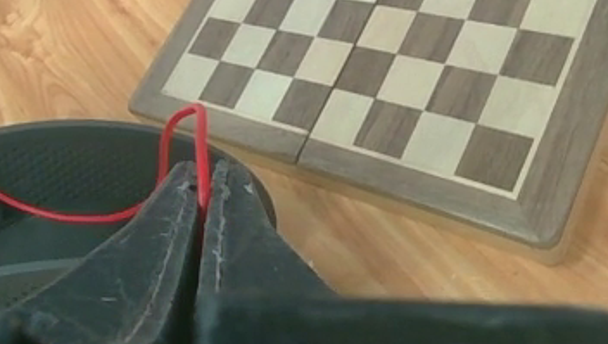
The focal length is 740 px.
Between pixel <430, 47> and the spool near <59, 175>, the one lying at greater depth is pixel <430, 47>.
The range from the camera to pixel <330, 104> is 43.2 centimeters.
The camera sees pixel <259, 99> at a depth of 45.5 centimeters.
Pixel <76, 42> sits 58.6 centimeters from the camera.
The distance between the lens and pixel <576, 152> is 36.7 centimeters.
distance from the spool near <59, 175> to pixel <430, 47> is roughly 22.3 centimeters
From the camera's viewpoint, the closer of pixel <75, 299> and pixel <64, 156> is pixel <75, 299>.
